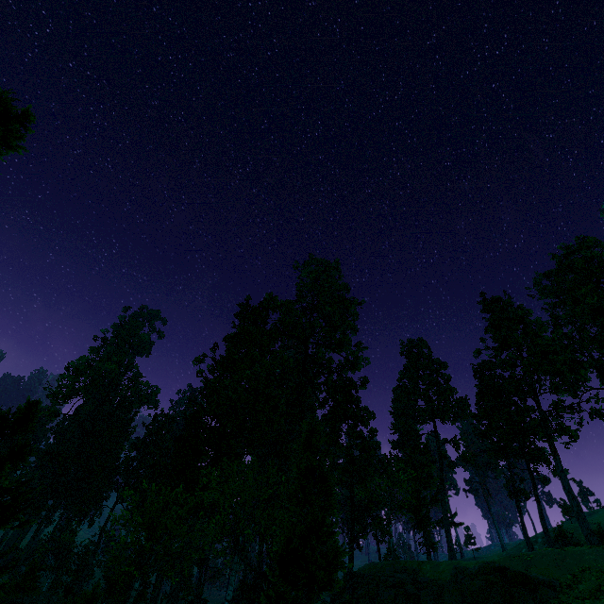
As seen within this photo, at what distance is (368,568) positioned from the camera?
38.2m

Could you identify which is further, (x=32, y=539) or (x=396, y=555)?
(x=396, y=555)

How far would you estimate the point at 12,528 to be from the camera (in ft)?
51.7

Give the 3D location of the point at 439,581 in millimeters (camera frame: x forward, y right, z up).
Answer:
(30047, 13662, -27840)

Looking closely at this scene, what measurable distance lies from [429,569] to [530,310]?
111ft

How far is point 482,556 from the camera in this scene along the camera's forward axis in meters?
68.1

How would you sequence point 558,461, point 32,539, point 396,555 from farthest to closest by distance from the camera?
point 396,555
point 32,539
point 558,461

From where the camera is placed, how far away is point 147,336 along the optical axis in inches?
2904

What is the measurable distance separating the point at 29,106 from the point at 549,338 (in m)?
53.8

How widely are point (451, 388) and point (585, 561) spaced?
22.6 m

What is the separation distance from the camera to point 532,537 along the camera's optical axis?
46.9m

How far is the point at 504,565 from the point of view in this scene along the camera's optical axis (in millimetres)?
24578

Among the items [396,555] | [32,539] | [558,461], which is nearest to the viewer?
[558,461]

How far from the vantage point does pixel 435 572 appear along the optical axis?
1244 inches

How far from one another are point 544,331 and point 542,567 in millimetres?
26902

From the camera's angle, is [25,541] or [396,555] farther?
[25,541]

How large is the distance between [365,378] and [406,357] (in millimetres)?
10093

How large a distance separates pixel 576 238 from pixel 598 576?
40016mm

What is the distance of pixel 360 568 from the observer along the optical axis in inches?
1575

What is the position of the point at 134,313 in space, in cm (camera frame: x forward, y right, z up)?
(7619, -4226, -298)

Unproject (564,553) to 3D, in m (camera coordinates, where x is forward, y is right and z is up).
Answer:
(24.33, 21.17, -20.26)

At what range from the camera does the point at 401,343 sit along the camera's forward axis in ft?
175
